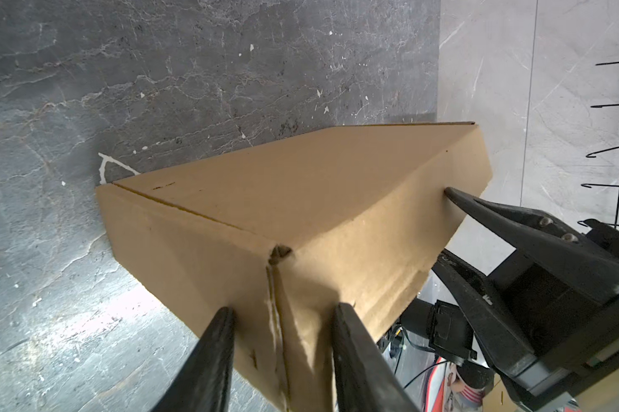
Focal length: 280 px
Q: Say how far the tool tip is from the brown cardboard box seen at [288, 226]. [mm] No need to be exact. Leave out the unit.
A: 32
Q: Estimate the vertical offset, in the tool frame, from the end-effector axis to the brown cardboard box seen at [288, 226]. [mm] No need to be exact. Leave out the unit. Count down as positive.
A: -29
